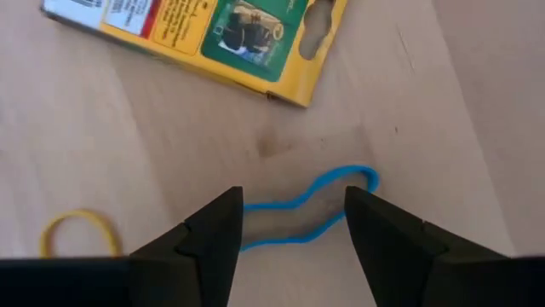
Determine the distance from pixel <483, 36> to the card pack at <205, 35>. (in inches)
Approximately 4.7 inches

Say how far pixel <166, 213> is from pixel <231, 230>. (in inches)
Approximately 2.1 inches

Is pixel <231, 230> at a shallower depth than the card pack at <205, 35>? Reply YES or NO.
YES

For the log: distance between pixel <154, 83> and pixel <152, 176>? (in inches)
Approximately 1.6 inches

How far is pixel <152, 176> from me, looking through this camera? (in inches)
Approximately 4.8 inches

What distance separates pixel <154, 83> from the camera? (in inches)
Approximately 4.7 inches

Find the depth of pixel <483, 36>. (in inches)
Approximately 4.8 inches

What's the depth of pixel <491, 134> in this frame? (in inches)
Approximately 4.8 inches

